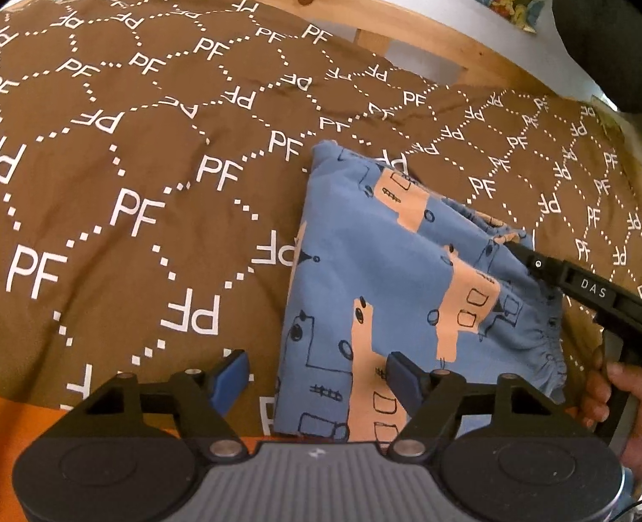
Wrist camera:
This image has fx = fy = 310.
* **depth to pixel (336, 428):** 126 millimetres.
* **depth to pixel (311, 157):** 260 millimetres.
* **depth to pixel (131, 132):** 165 millimetres.
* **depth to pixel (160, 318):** 146 millimetres.
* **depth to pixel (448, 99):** 359 millimetres.
